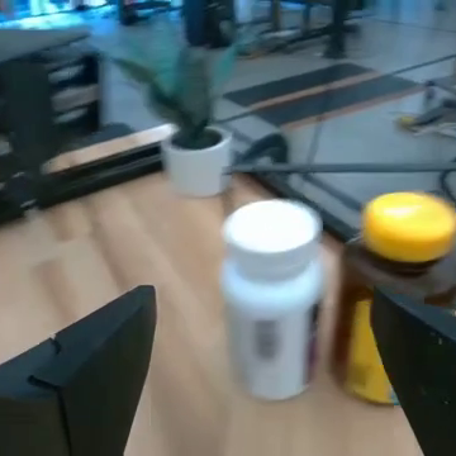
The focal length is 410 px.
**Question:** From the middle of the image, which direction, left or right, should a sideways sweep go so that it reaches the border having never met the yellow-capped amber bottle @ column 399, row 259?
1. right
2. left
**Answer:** 2. left

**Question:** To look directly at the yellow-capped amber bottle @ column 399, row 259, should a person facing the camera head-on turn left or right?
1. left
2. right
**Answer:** 1. left

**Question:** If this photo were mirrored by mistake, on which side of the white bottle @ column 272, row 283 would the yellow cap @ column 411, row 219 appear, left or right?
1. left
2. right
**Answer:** 1. left

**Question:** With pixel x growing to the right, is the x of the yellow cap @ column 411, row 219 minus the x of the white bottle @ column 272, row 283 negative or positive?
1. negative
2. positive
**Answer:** 2. positive

